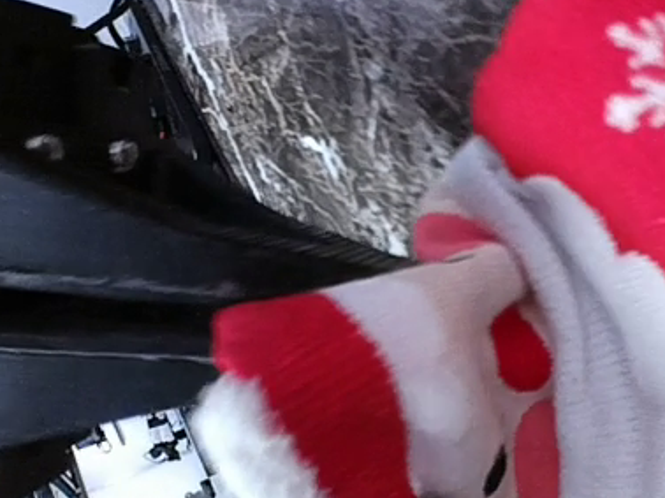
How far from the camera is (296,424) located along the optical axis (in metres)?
0.068

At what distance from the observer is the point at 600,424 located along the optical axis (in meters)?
0.072

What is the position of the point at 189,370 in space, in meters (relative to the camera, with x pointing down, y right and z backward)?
(0.016, -0.019, -0.077)

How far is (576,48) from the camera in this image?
62mm

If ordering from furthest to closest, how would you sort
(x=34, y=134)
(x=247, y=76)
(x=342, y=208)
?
1. (x=247, y=76)
2. (x=342, y=208)
3. (x=34, y=134)

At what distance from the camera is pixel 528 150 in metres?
0.073

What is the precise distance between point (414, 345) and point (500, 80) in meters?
0.035

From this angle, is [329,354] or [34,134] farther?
[34,134]

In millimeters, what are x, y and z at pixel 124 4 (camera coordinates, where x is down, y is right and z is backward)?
(-182, -158, -410)

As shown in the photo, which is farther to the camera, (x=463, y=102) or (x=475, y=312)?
(x=463, y=102)

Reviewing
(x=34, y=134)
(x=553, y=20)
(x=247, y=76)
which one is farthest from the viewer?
(x=247, y=76)

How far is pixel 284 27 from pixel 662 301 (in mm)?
154

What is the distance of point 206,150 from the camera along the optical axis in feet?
1.066

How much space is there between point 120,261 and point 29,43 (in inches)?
2.59

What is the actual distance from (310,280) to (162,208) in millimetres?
22

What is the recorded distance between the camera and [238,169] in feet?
0.949

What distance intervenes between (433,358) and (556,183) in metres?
0.027

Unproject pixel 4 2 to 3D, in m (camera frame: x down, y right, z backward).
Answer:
(-0.050, -0.066, -0.103)

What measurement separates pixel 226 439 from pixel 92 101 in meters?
0.082

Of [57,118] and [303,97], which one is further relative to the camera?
[303,97]

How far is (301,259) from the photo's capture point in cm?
8.0

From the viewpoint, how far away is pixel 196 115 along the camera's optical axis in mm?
336

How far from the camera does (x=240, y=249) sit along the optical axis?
7.7 centimetres
